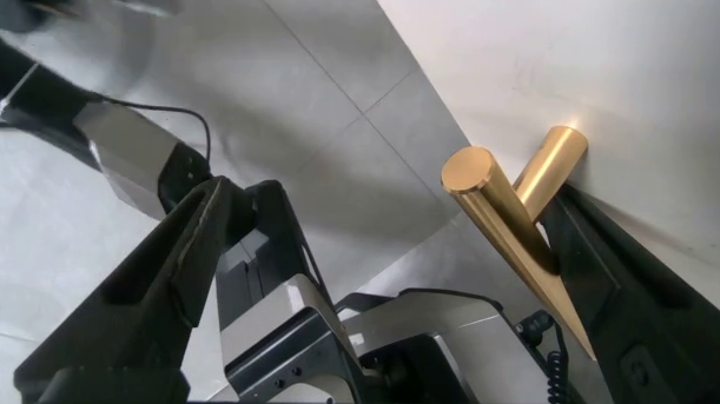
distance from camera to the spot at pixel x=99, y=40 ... 47.8 cm
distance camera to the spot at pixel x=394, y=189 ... 78.5 cm
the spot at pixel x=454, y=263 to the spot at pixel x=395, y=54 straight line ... 48.3 cm
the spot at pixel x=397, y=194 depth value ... 79.7 cm
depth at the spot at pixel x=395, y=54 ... 57.4 cm
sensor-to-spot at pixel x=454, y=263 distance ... 86.2 cm
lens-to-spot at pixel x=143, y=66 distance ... 51.3 cm
